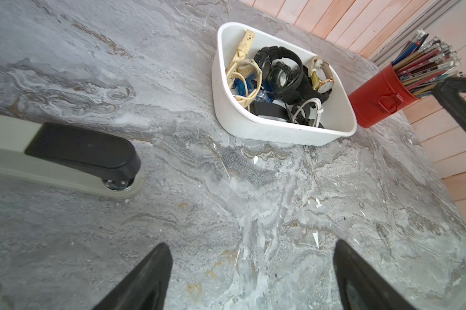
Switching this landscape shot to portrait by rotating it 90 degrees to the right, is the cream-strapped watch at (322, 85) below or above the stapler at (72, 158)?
below

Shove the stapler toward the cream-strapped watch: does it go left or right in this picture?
right

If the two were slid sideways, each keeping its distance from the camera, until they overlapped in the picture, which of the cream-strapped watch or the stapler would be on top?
the stapler

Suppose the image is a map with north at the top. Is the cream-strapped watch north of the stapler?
yes

